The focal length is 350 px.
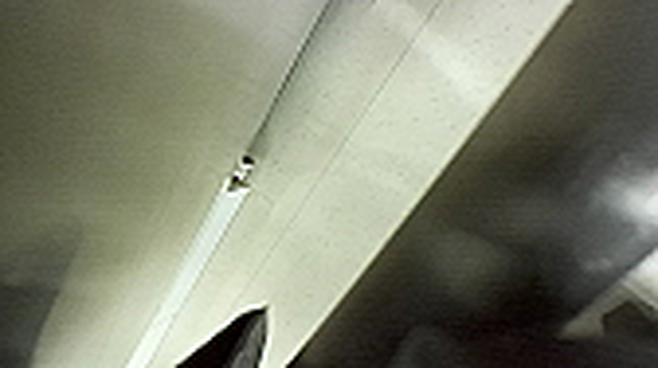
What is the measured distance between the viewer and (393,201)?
0.744 metres

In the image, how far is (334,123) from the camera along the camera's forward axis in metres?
0.759

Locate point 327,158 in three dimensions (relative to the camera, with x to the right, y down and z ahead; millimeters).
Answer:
(-3, -55, 779)

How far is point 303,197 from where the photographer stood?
31.98 inches

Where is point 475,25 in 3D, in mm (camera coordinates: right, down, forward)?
(268, -288, 641)

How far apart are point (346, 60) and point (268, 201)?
36.5 centimetres

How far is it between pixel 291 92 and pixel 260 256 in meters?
0.410

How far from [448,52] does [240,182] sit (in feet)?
1.704

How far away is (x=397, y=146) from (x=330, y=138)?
0.473 feet

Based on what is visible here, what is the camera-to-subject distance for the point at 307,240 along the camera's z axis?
829 millimetres

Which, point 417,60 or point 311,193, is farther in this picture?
point 311,193

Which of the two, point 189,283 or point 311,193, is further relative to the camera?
point 189,283

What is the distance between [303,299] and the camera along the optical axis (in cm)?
85.9

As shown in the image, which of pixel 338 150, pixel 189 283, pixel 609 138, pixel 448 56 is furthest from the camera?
pixel 189 283

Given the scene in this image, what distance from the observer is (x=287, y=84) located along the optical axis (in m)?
0.765

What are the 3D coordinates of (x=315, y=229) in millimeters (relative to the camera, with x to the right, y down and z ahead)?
(-30, 105, 814)

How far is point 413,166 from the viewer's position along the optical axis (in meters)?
0.720

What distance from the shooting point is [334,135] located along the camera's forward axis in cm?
76.4

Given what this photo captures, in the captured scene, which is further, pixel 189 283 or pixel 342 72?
pixel 189 283

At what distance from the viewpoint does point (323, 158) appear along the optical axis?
2.571 ft

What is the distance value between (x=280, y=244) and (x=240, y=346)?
2.588 feet

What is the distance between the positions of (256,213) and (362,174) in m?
0.282

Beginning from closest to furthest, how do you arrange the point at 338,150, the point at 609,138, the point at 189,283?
1. the point at 609,138
2. the point at 338,150
3. the point at 189,283
